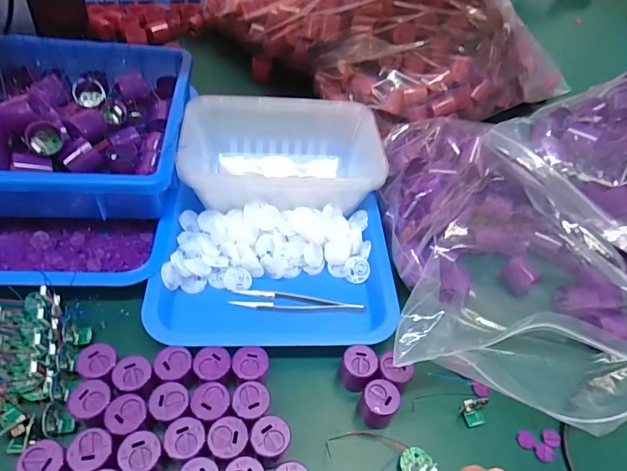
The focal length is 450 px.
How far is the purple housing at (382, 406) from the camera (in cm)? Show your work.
Edge pixels: (379, 378), (379, 428)
Real size across the line of sight ≈ 4.0 cm
Size in pixels = 428 − 378 = 50 px
Distance from the camera = focal length × real size ÷ size in pixels = 450 × 4.0 ÷ 50 = 36.0 cm
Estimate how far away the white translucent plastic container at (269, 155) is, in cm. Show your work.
Edge pixels: (176, 157), (386, 159)
Real size across the line of sight ≈ 23.8 cm
Size in pixels = √((386 − 176)² + (159 − 157)²) = 210 px
Distance from the camera = focal length × real size ÷ size in pixels = 450 × 23.8 ÷ 210 = 51.0 cm
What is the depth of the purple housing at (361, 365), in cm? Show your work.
Edge pixels: (359, 344), (359, 391)
Real size across the line of sight ≈ 3.9 cm
Size in pixels = 391 − 344 = 47 px
Distance from the camera = focal length × real size ÷ size in pixels = 450 × 3.9 ÷ 47 = 37.3 cm
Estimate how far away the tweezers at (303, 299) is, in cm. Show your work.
Edge pixels: (238, 301), (362, 309)
Real size across the line of sight ≈ 11.7 cm
Size in pixels = √((362 − 238)² + (309 − 301)²) = 124 px
Distance from the camera = focal length × real size ÷ size in pixels = 450 × 11.7 ÷ 124 = 42.5 cm
